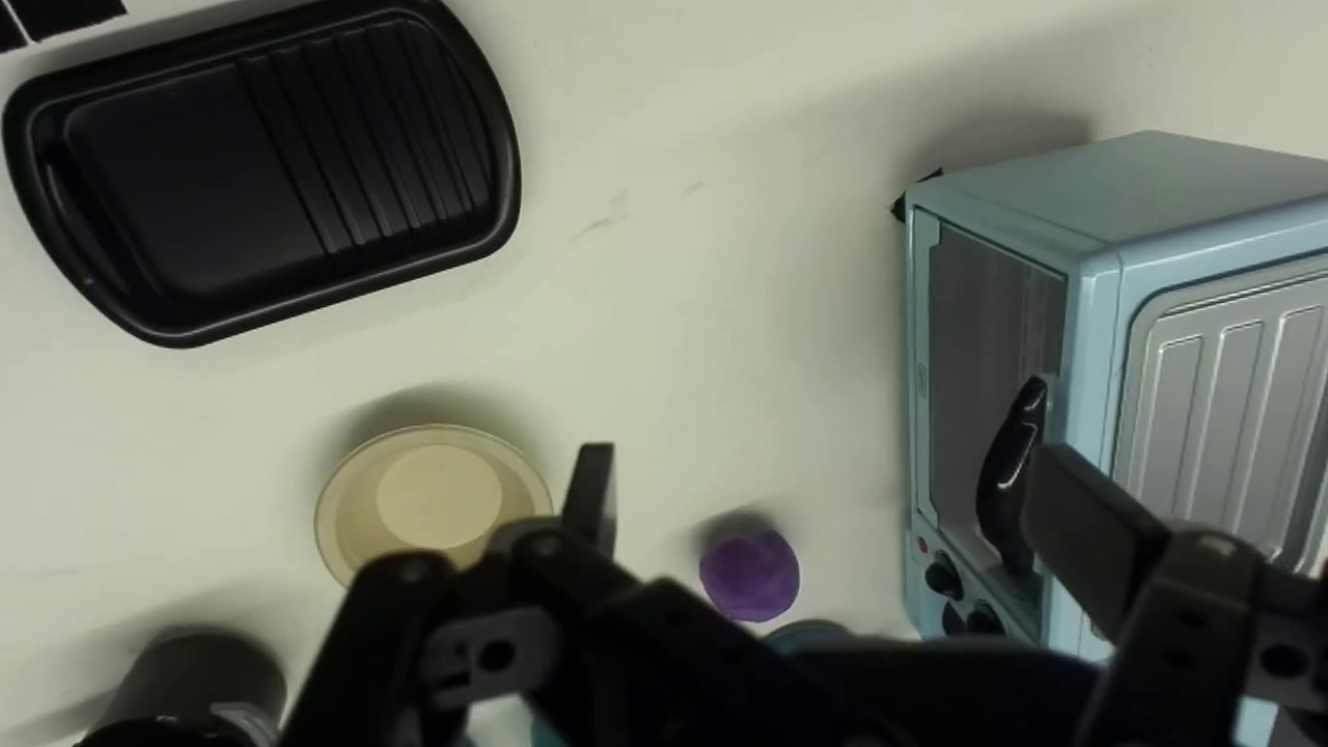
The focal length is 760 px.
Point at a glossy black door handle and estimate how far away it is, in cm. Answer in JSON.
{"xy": [1002, 487], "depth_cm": 43.4}
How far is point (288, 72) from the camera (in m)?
0.419
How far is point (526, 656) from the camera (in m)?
0.117
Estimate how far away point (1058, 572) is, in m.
0.147
